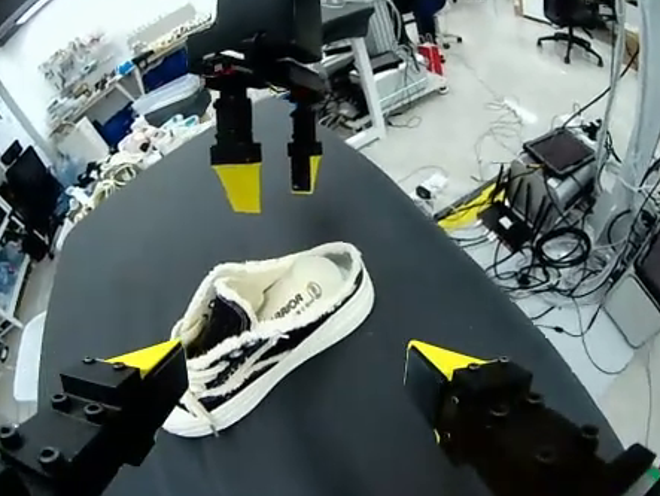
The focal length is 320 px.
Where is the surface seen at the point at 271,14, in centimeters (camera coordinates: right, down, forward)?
(-3.5, -15.8, 16.7)

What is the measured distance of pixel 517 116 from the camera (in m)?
1.544

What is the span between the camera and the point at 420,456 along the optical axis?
0.679 ft

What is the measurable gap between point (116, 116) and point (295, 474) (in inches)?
172.62

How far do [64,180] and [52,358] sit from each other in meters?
3.282

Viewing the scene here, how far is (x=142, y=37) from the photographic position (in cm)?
300.1

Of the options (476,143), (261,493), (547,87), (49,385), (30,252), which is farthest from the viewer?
(30,252)

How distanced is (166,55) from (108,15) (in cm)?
114.5

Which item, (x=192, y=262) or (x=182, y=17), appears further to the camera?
(x=182, y=17)

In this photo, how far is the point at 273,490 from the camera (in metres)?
0.214

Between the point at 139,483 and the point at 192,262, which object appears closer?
the point at 139,483

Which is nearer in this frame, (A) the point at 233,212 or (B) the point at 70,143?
(A) the point at 233,212

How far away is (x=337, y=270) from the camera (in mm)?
290

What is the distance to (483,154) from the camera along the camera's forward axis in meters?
1.447

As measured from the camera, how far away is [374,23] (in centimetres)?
152.9

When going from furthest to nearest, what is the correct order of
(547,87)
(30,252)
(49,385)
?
(30,252) > (547,87) > (49,385)

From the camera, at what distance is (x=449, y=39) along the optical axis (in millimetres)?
2352

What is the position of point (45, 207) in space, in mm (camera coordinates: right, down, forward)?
(-2890, -386, 2226)

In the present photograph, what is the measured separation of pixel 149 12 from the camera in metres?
2.804

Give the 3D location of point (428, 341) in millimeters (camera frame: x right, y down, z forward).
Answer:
(89, 84, 264)

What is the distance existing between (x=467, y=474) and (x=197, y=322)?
0.853 ft

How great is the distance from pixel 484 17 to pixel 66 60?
549.9cm

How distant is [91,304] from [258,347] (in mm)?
409
